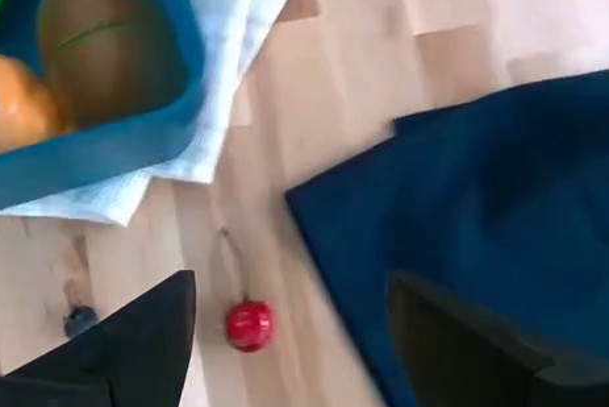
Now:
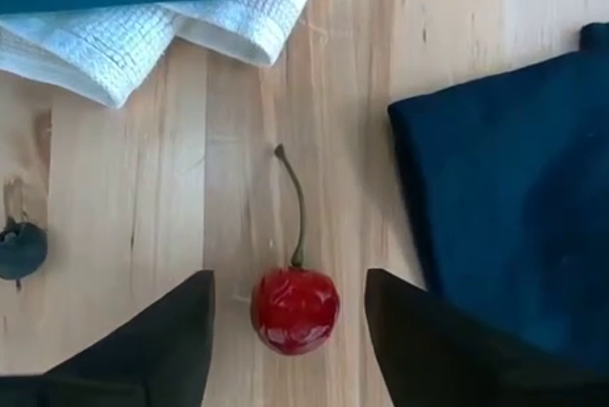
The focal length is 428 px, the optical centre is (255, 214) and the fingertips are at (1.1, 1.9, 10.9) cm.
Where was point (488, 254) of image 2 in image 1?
[362, 274]
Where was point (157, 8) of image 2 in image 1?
[136, 171]
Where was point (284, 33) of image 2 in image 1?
[212, 167]
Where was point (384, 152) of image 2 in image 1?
[288, 221]
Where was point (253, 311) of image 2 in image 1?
[224, 332]
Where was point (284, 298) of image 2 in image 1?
[242, 320]
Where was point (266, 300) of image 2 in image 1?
[231, 324]
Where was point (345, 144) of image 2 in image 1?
[263, 220]
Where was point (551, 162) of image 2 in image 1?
[384, 210]
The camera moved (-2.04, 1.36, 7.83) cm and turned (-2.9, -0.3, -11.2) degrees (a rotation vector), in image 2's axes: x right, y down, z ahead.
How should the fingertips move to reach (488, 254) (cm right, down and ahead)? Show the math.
In image 1: (362, 274)
Lens distortion: small
Corrected for the turn = (362, 274) rotated by (2.9, 0.3, 11.2) degrees = (352, 272)
Shift in x = 352 - 488 = -136 px
Pixels from centre = 352 - 255 = 97 px
Depth = (focal length * move right - pixels from centre * move ahead) / shift = (428 * (-2.04) - 97 * 7.83) / (-136) = (-873.12 - 759.51) / (-136) = -1632.63 / (-136) = 12.0 cm
Right of the camera = (x - centre x) * depth / focal length = (488 - 255) * 12.0 / 428 = 6.5 cm
Down from the camera = (y - centre y) * depth / focal length = (254 - 214) * 12.0 / 428 = 1.1 cm
Offset = (right, down, depth) - fingertips = (6.5, 1.1, 12.0) - (1.1, 1.9, 10.9) = (5.4, -0.8, 1.1) cm
Between the fingers? no
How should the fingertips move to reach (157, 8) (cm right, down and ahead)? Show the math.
In image 1: (136, 171)
Lens distortion: small
Corrected for the turn = (136, 171) rotated by (2.9, 0.3, 11.2) degrees = (150, 127)
Shift in y = 127 - 8 = 119 px
Pixels from centre = 127 - 214 = -87 px
Depth = (focal length * move down - pixels from centre * move ahead) / shift = (428 * 1.36 - (-87) * 7.83) / 119 = (582.08 - (-681.21)) / 119 = 1263.29 / 119 = 10.6 cm
Right of the camera = (x - centre x) * depth / focal length = (157 - 255) * 10.6 / 428 = -2.4 cm
Down from the camera = (y - centre y) * depth / focal length = (8 - 214) * 10.6 / 428 = -5.1 cm
Offset = (right, down, depth) - fingertips = (-2.4, -5.1, 10.6) - (1.1, 1.9, 10.9) = (-3.5, -7.0, -0.3) cm
Between the fingers? no
